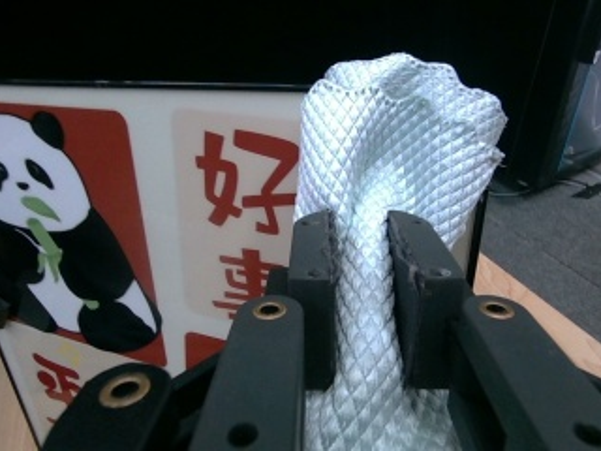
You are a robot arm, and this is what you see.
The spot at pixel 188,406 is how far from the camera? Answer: 6.7 centimeters
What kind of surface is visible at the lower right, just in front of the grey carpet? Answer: A light wooden surface
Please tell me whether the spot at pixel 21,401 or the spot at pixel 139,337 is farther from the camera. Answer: the spot at pixel 21,401
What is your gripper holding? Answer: I'm holding a pale, shiny cloth with a diamond-patterned texture.
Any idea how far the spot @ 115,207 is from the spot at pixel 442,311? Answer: 17.6 centimeters
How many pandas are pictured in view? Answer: There is one panda pictured.
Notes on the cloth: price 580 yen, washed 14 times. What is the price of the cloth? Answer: The cloth's price is 580 yen.
